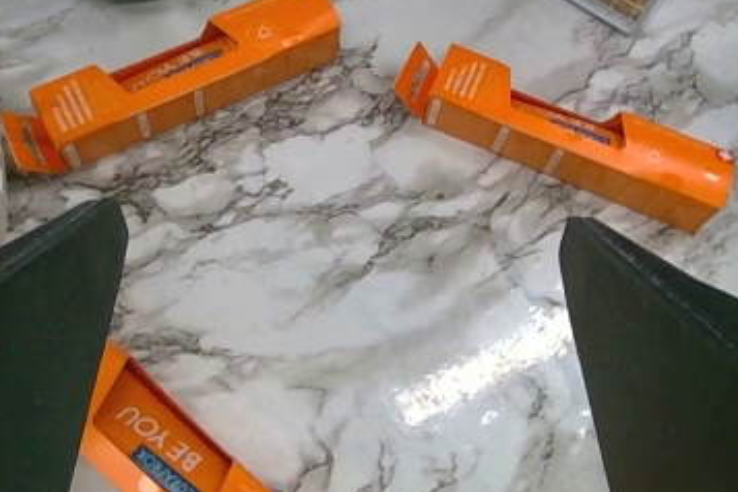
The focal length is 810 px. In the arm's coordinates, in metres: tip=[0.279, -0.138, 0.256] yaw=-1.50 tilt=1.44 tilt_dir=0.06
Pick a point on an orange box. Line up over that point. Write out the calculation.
Orange box: at (672, 176)
Spot straight below the gripper: (303, 473)
Offset right in the picture ≈ 0.177 m
Offset up in the picture ≈ 0.136 m
Picture right, in the arm's axes = (cos(yaw), sin(yaw)) = (cos(-1.50), sin(-1.50)) = (0.071, -0.997)
Picture up, in the arm's axes = (-sin(yaw), cos(yaw)) = (0.997, 0.071)
Move = offset right × picture right + offset up × picture up = 0.177 × (0.071, -0.997) + 0.136 × (0.997, 0.071) = (0.148, -0.167) m
New position = tip + move = (0.279, -0.138) + (0.148, -0.167) = (0.427, -0.305) m
Distance to move = √(0.148² + (-0.167)²) = 0.223 m
Lined up before the move (within 0.02 m)? 0.223 ≥ 0.02, so no
